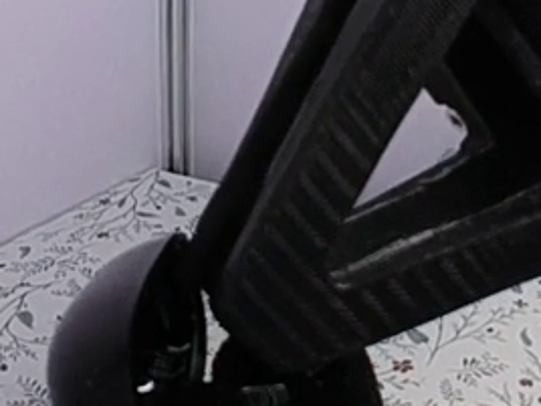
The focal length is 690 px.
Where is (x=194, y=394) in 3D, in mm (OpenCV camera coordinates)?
(-10, 25, 87)

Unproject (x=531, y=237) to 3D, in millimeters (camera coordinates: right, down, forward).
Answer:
(34, 5, 87)

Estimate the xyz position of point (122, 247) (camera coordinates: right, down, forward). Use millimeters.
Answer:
(-162, 50, 742)

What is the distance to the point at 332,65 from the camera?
8.4 cm

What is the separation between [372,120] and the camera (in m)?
0.081

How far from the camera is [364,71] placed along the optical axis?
0.262 ft

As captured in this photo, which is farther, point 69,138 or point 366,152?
point 69,138

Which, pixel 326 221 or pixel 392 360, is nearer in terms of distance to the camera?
pixel 326 221

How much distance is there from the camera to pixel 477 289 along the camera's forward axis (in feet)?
0.291

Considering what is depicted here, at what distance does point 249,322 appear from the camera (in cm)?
8.6

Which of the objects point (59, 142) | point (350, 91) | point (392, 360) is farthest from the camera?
point (59, 142)

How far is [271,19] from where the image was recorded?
0.854 metres

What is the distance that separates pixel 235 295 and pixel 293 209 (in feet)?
0.043

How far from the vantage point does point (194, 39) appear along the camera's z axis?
91.6 centimetres

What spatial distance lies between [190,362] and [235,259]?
16 mm

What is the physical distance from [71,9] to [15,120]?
146 millimetres

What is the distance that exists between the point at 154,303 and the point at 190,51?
871 mm

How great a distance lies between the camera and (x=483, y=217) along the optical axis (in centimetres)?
9.1

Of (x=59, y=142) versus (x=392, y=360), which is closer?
(x=392, y=360)

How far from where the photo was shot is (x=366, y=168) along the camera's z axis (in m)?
0.083

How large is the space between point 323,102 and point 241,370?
3.7 centimetres

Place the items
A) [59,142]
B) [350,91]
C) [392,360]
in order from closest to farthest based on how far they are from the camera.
1. [350,91]
2. [392,360]
3. [59,142]
